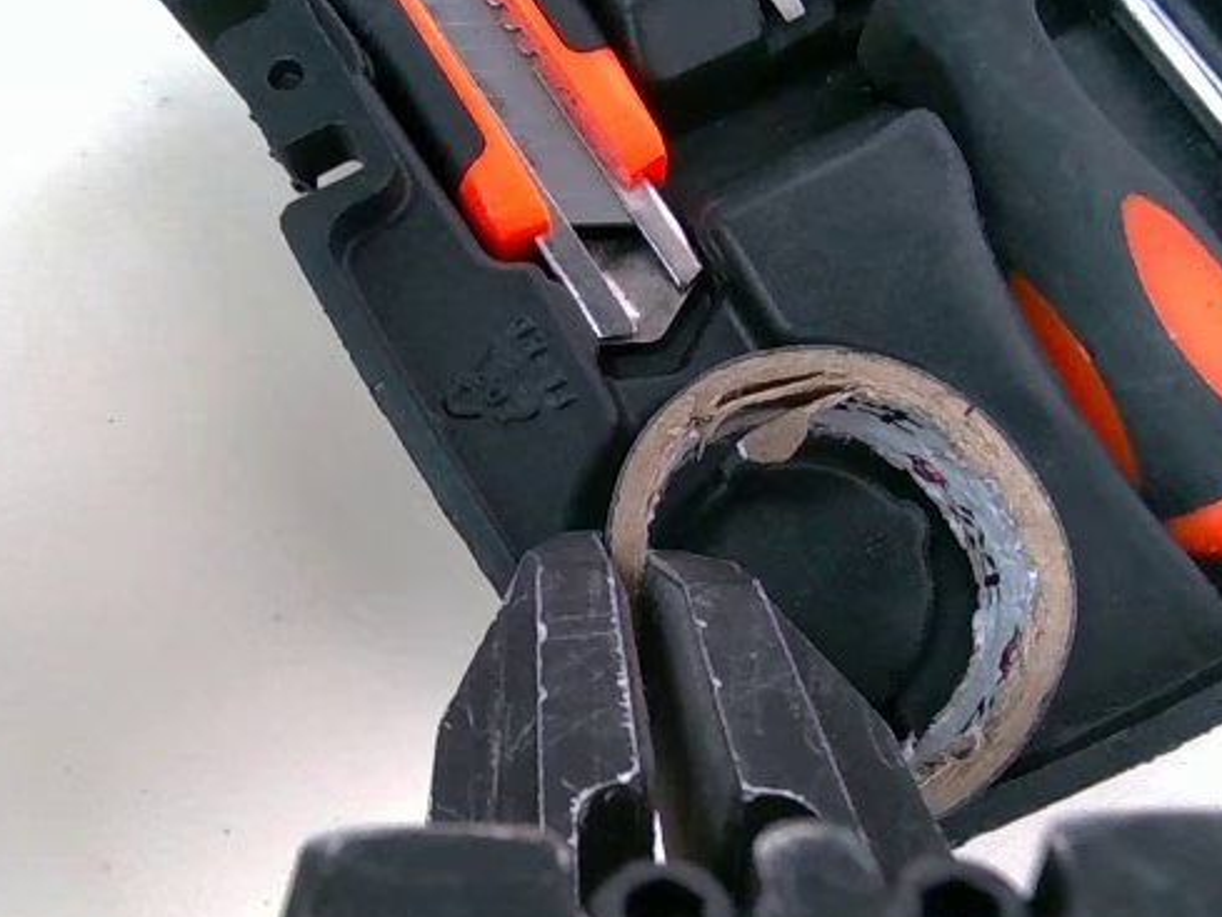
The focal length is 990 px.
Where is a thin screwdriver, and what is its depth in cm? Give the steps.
Location: (1158, 338)
Opposite edges: (1012, 292), (1175, 190)
Size in the image = √((1175 − 1012)² + (292 − 190)²) = 192 px
Real size ≈ 2.3 cm
Depth = focal length × real size / size in the image = 990 × 2.3 / 192 = 11.9 cm
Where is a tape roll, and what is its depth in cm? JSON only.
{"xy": [763, 406], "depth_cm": 11.5}
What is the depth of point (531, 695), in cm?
7.0
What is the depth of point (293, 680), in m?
0.142
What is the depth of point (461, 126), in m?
0.134
